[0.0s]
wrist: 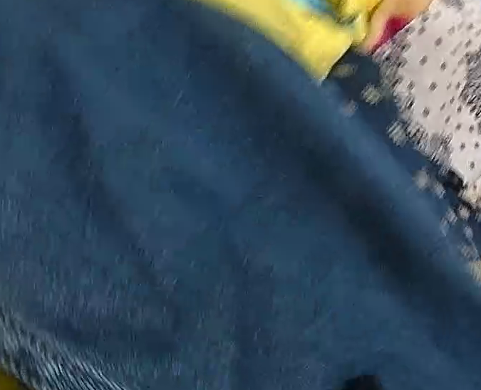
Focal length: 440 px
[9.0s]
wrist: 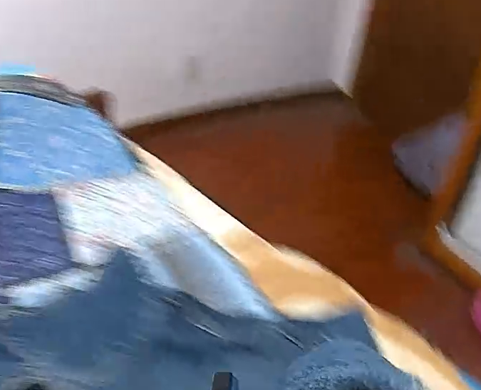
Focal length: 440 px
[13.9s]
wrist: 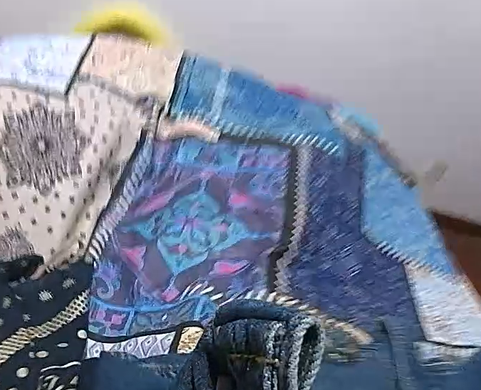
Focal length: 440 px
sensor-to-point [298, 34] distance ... 131 cm.
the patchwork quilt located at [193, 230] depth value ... 42 cm.
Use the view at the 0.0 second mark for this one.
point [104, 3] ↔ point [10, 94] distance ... 5 cm.
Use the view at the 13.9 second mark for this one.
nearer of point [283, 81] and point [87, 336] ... Point [87, 336].
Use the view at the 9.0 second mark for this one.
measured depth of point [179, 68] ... 162 cm.
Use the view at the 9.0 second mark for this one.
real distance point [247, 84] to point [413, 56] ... 74 cm.
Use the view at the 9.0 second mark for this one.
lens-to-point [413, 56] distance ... 174 cm.
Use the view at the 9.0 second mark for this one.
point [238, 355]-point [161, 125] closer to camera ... Point [238, 355].
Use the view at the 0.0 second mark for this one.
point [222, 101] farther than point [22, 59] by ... 3 cm.
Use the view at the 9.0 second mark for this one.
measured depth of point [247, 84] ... 188 cm.
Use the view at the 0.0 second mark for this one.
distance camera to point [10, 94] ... 10 cm.
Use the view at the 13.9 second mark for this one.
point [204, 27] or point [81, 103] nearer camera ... Point [81, 103].
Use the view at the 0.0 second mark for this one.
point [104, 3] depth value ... 13 cm.
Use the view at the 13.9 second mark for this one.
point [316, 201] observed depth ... 48 cm.
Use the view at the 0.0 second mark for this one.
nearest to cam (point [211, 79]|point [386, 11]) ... Point [211, 79].
